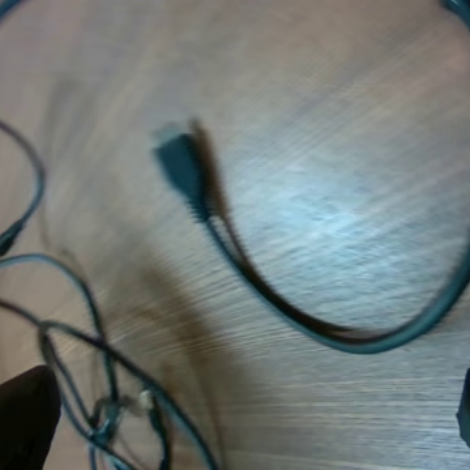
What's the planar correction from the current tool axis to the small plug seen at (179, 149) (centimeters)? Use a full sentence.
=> To center the small plug seen at (179, 149) on the tool axis, the gripper moves 4.3 centimeters left and 2.3 centimeters up.
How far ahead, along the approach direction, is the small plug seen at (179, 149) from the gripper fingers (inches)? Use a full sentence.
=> The remaining forward travel before the fingers are even with the small plug seen at (179, 149) is 5.3 inches.
